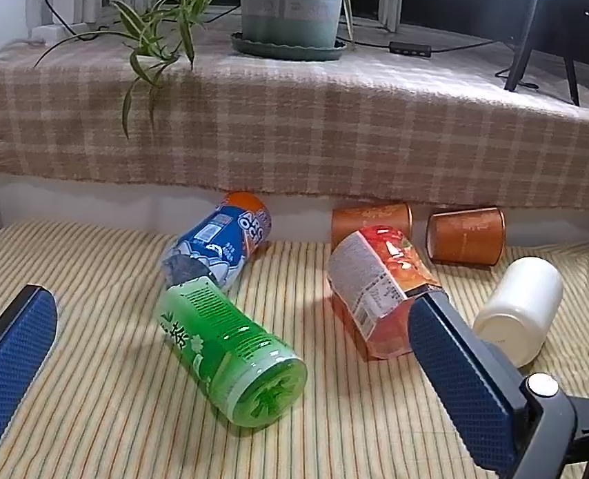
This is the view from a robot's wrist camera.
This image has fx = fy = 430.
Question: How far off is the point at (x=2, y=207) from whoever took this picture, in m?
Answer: 0.445 meters

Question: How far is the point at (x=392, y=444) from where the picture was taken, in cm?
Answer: 28.7 centimeters

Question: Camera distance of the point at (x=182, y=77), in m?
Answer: 0.383 meters

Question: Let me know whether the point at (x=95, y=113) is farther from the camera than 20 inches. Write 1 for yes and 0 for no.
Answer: 0

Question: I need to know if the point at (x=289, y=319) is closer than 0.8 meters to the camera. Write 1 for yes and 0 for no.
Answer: 1

